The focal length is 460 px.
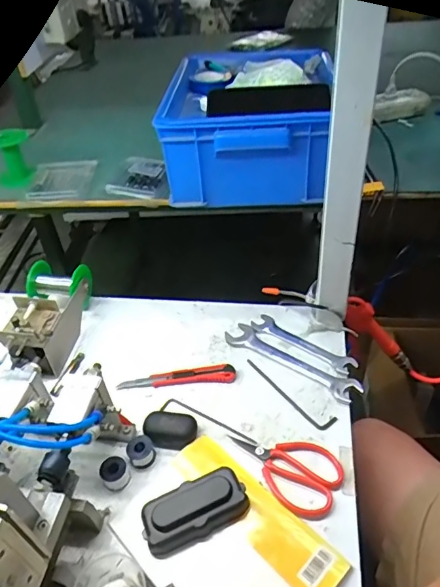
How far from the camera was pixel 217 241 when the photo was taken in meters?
1.184

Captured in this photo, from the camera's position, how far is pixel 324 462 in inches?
20.38

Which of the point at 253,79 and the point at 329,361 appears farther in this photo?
the point at 253,79

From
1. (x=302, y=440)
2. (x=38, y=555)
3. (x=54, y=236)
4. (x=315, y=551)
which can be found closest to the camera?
(x=38, y=555)

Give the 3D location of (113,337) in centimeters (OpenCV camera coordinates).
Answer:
(-15.8, 6.5, 68.6)

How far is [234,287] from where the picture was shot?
1267 millimetres

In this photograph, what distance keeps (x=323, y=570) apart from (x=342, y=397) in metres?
0.198

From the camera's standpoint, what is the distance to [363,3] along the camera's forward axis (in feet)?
1.280

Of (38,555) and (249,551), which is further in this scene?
(249,551)

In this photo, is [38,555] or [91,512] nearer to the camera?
[38,555]

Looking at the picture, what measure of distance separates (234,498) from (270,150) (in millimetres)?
413

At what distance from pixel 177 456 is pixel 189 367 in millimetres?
140

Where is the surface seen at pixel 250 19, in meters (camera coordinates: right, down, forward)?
(0.101, -0.912, 1.542)

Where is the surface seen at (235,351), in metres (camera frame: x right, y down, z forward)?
(0.021, 0.080, 0.640)

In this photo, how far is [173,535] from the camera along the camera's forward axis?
0.454 m

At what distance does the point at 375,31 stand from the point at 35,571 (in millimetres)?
530

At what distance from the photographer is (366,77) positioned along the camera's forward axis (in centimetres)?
43.1

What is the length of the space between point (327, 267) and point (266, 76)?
0.966 ft

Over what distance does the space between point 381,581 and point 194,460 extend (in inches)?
11.27

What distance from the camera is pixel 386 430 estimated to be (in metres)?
0.656

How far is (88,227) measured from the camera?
6.569 ft

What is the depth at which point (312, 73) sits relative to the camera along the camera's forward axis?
2.531 feet

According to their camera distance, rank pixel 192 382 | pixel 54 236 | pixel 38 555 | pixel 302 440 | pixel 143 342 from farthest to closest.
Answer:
pixel 54 236 > pixel 143 342 > pixel 192 382 > pixel 302 440 > pixel 38 555
